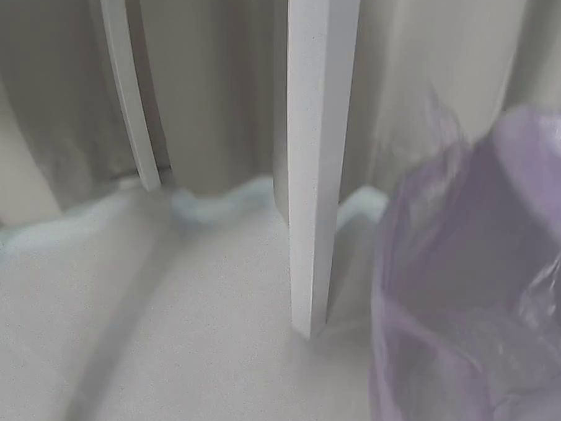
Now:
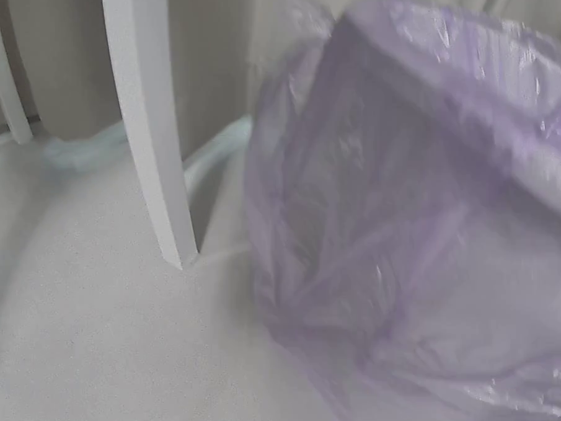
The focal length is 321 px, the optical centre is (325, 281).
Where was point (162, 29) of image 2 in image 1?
[344, 130]
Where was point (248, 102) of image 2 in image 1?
[370, 174]
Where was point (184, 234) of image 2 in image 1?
[319, 307]
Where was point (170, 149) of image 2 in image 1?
[328, 236]
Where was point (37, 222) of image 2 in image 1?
[165, 269]
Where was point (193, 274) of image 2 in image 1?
[319, 344]
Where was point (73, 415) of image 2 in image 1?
out of view
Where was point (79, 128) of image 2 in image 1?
[211, 184]
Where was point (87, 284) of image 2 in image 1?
[214, 339]
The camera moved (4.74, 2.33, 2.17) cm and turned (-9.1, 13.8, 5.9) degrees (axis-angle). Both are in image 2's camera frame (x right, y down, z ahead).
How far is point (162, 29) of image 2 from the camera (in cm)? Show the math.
Match in image 1: (344, 130)
Lens distortion: too large to triangulate
Depth ≈ 13.2 cm
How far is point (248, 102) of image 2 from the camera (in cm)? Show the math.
Match in image 1: (370, 174)
Lens distortion: too large to triangulate
Depth ≈ 41.7 cm
